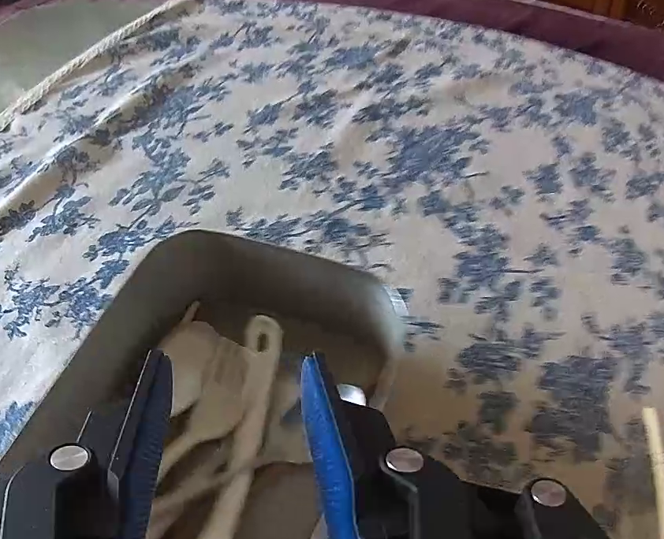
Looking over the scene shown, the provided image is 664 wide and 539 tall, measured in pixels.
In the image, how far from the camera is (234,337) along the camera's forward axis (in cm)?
24.6

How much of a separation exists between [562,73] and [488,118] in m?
0.16

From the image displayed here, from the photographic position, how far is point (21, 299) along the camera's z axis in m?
0.26

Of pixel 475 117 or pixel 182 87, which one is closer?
pixel 475 117

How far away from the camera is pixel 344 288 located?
0.717ft

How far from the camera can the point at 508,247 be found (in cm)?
29.4

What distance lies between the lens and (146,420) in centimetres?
9.0

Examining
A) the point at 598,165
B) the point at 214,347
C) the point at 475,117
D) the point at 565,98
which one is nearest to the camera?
the point at 214,347

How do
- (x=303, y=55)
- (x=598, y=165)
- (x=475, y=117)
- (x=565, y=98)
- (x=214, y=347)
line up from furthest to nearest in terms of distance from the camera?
(x=303, y=55) → (x=565, y=98) → (x=475, y=117) → (x=598, y=165) → (x=214, y=347)

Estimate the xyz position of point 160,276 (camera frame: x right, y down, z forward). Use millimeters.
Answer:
(-82, 4, 224)

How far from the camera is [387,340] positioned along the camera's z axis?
8.59 inches

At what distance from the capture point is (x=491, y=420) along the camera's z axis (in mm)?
221

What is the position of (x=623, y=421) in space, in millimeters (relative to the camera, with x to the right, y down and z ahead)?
(159, 80, 216)

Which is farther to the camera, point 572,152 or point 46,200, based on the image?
point 572,152

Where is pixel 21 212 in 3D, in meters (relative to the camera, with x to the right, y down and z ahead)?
(-0.233, -0.043, 0.313)

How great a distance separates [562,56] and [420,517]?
0.57 meters

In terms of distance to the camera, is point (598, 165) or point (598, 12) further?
point (598, 12)

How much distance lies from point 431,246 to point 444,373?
87mm

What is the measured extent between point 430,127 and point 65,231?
0.29 meters

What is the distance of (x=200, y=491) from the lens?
194mm

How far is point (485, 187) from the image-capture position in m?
0.33

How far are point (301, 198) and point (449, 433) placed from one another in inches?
7.09

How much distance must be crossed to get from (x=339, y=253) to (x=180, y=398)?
5.04 inches
